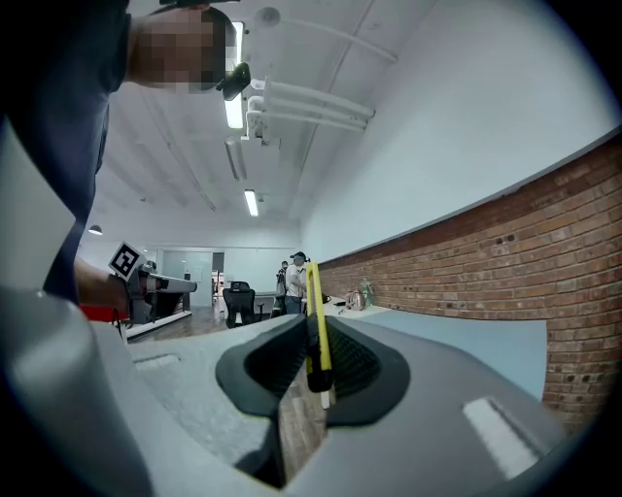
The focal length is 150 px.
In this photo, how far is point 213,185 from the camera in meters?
3.08

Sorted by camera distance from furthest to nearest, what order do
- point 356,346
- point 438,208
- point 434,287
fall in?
point 434,287, point 438,208, point 356,346

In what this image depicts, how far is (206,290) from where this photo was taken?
13.816 ft

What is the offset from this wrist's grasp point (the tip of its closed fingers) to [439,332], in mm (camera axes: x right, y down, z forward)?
(683, 412, 477)

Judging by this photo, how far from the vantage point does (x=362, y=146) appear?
145.7 cm

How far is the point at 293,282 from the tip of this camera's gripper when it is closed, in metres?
2.00

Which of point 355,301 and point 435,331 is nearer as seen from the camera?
point 435,331

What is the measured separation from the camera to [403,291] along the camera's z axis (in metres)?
1.13

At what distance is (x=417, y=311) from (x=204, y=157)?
3.89 metres

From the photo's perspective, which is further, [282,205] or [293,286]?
[282,205]

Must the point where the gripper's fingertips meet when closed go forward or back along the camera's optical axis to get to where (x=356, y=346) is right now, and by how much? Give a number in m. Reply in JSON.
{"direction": "back", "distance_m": 0.036}

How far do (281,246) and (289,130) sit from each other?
3.23 m

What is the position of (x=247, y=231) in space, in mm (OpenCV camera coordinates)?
(-2084, -468, 4350)

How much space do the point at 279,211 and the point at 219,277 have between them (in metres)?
2.96

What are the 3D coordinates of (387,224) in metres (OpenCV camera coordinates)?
(0.622, -0.186, 1.176)

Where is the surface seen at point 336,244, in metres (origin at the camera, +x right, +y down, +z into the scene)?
(0.334, -0.035, 2.167)

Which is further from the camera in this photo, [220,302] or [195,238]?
[220,302]

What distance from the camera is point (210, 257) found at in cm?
439.2

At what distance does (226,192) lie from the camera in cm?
343.2

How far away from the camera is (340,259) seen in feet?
7.71

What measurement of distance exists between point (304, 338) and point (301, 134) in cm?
256.0

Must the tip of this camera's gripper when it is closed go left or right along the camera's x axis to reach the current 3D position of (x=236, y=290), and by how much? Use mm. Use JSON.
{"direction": "left", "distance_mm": 1113}

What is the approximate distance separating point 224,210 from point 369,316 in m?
4.96

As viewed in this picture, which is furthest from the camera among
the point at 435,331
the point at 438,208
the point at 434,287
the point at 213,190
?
the point at 213,190

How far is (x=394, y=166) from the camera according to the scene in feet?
3.44

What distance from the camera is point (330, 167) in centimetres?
235.8

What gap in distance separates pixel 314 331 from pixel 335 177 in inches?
94.56
